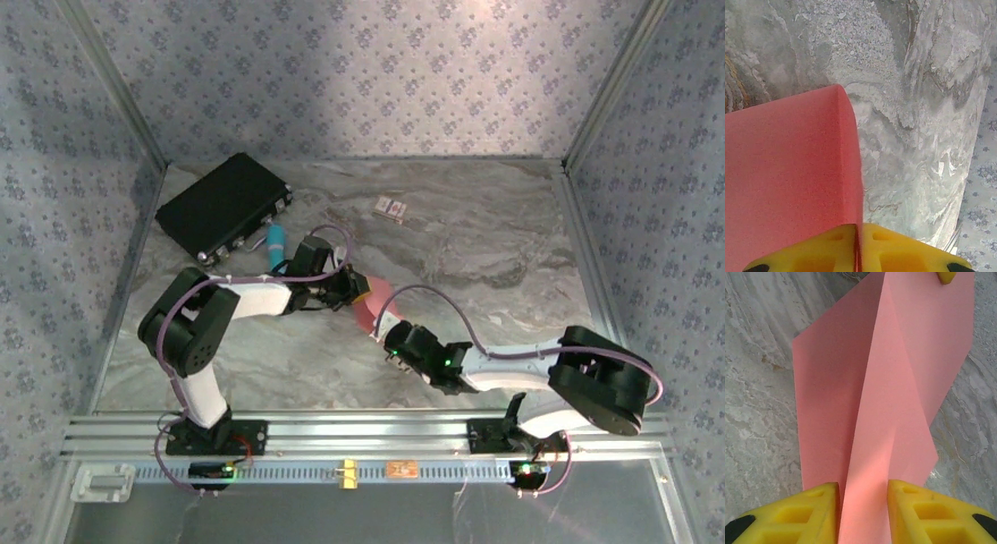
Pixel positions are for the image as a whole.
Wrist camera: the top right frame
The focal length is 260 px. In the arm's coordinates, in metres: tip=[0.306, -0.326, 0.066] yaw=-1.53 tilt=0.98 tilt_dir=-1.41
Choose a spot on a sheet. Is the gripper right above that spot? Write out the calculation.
Sheet: pixel (756, 192)
Where the gripper would land: (776, 200)
Offset right in the picture ≈ -0.008 m
Offset up in the picture ≈ 0.007 m
Picture right, in the arm's axes = (cos(yaw), sin(yaw)) = (cos(-1.53), sin(-1.53)) = (0.041, -0.999)
Picture up, in the arm's axes = (-sin(yaw), cos(yaw)) = (0.999, 0.041)
Move = offset right × picture right + offset up × picture up = -0.008 × (0.041, -0.999) + 0.007 × (0.999, 0.041) = (0.007, 0.008) m
Target = tip + move = (0.306, -0.326) + (0.007, 0.008) = (0.313, -0.318) m
Length of the move = √(0.007² + 0.008²) = 0.011 m
Lined up (within 0.02 m)? 0.011 < 0.02, so yes
